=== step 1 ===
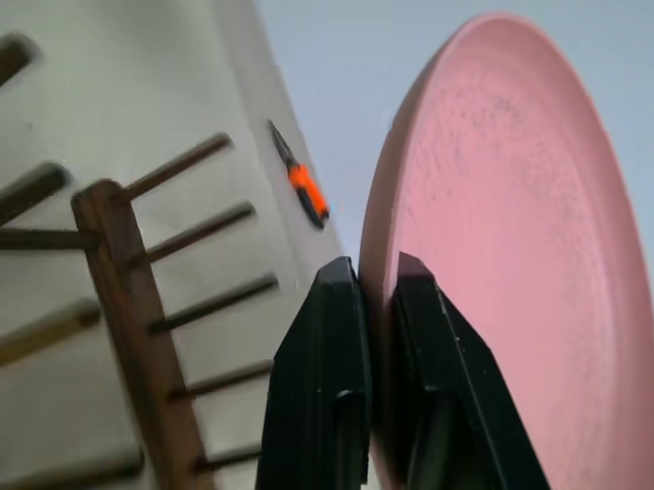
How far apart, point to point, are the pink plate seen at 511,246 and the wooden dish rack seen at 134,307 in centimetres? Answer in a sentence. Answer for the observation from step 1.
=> In the real scene, the pink plate seen at 511,246 and the wooden dish rack seen at 134,307 are separated by 18.9 cm, point to point.
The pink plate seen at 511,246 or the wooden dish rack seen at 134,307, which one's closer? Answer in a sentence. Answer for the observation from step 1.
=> Of the wooden dish rack seen at 134,307 and the pink plate seen at 511,246, the lower depth value goes to the pink plate.
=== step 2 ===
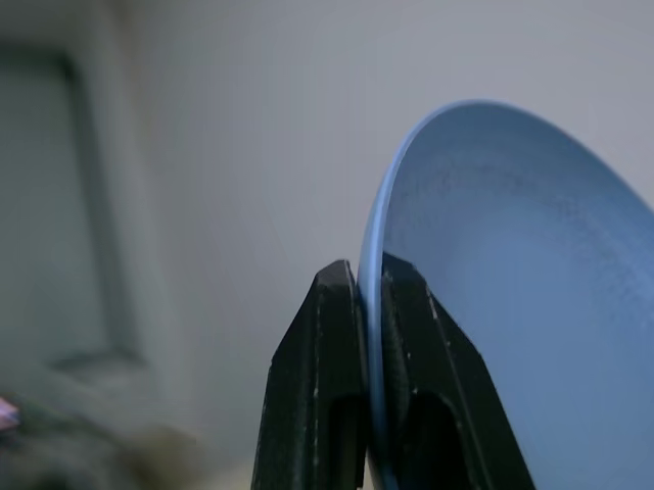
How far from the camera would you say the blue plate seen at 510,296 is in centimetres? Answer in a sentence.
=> The distance between the lens and the blue plate seen at 510,296 is 14.4 cm.
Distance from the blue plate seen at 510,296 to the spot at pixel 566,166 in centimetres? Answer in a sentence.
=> The 3D distance between the spot at pixel 566,166 and the blue plate seen at 510,296 comes to 7.3 cm.
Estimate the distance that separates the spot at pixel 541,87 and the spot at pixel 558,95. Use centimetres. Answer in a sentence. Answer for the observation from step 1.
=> From the spot at pixel 541,87 to the spot at pixel 558,95 it is 1.3 cm.
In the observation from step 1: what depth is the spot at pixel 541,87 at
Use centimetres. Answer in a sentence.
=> Judging by eye, the spot at pixel 541,87 is 16.9 cm from the camera.
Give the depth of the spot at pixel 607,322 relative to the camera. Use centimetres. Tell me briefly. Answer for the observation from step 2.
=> The depth of the spot at pixel 607,322 is 17.0 cm.
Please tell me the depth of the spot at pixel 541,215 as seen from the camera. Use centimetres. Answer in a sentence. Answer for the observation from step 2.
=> Looking through the camera, the spot at pixel 541,215 is about 16.7 cm away.
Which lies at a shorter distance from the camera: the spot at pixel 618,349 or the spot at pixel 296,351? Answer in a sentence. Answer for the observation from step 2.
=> Comparing the spot at pixel 618,349 and the spot at pixel 296,351, the smaller distance from the camera belongs to the spot at pixel 296,351.
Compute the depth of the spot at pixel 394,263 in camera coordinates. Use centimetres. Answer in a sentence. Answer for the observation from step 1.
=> From where the picture was taken, the spot at pixel 394,263 is about 7.6 cm away.
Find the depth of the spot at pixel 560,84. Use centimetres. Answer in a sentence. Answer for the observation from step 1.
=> In camera coordinates, the spot at pixel 560,84 has a depth of 17.1 cm.
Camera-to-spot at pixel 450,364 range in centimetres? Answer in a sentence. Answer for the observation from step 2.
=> The spot at pixel 450,364 lies at roughly 6.4 cm from the camera.
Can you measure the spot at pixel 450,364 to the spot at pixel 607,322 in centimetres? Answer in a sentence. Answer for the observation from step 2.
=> The distance from the spot at pixel 450,364 to the spot at pixel 607,322 is 14.8 cm.
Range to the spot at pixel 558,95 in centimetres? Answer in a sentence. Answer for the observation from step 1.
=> Seen from the camera, the spot at pixel 558,95 lies at a depth of 17.5 cm.
